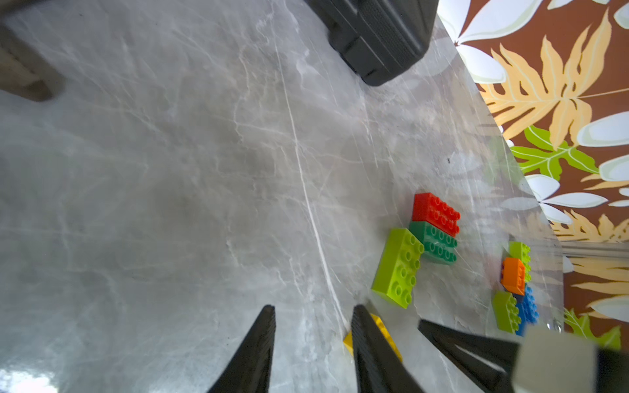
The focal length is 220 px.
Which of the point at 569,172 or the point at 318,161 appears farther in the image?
the point at 569,172

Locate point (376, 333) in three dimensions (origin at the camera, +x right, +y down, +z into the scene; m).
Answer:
(0.022, 0.045, 0.076)

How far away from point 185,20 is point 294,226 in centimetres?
14.9

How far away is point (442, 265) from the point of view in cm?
28.6

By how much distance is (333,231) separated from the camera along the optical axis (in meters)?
0.19

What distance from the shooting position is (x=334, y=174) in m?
0.20

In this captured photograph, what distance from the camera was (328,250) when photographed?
7.37 inches

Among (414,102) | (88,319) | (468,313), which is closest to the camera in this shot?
(88,319)

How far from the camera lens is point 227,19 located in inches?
6.24

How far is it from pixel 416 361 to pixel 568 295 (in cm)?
76.8

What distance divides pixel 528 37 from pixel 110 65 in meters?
0.55

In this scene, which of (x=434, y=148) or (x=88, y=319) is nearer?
(x=88, y=319)

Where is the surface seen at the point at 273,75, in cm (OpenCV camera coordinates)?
(-3.2, -8.8, 17.5)

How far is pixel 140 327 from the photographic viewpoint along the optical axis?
0.12 meters

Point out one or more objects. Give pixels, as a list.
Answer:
- yellow brick [384, 331]

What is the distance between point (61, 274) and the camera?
0.10 m

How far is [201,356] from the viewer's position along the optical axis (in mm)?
129

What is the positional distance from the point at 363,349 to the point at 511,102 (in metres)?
0.58
